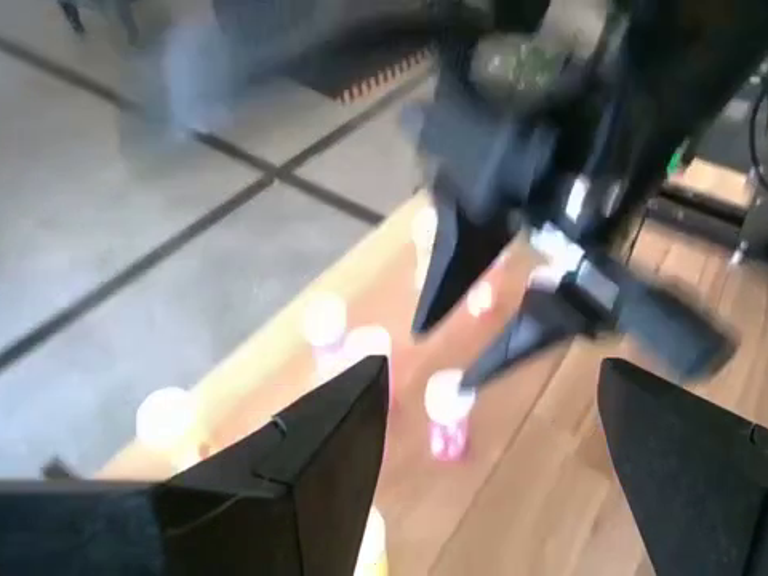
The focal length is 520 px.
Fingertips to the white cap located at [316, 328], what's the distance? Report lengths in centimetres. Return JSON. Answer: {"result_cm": 21.9}
